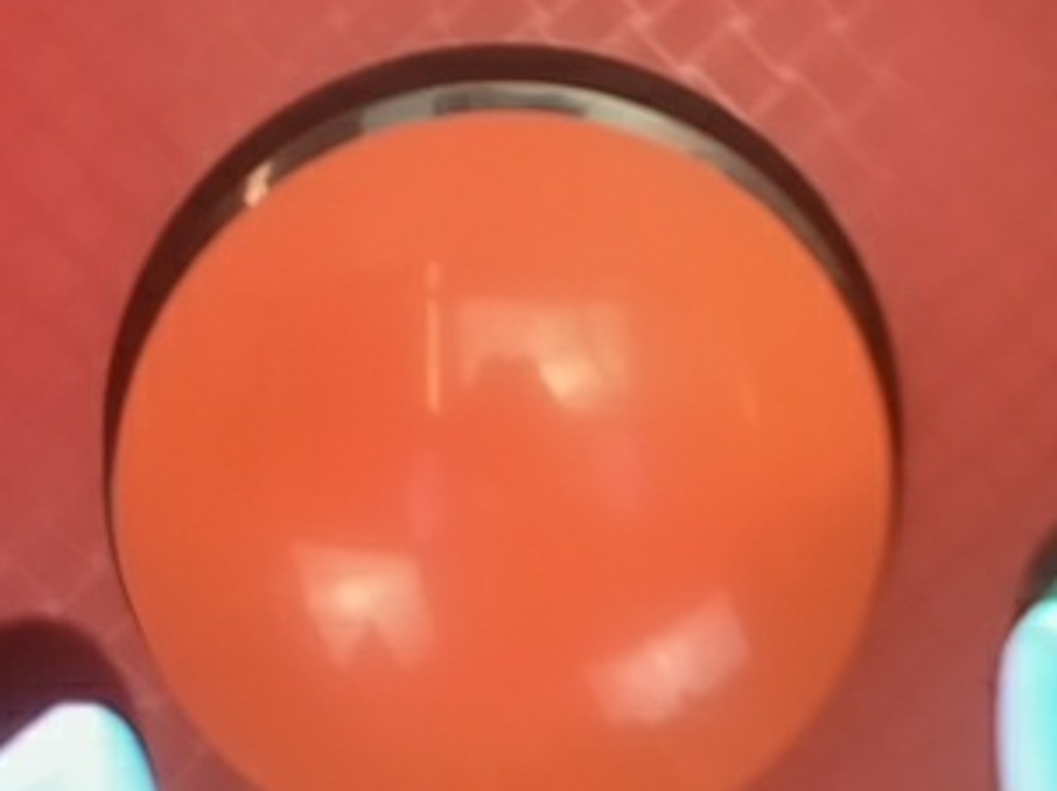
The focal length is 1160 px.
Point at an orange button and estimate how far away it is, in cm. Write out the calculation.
Location: (498, 439)
Edge pixels: (110, 496), (893, 453)
Span in the image = sqrt((893 - 110)**2 + (496 - 453)**2) = 784 px
Physical span ~ 7.2 cm
Distance = focal length * physical span / span in the image = 1160 * 7.2 / 784 = 10.7 cm
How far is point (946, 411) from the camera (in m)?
0.14
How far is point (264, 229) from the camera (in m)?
0.10
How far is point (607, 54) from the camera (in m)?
0.14
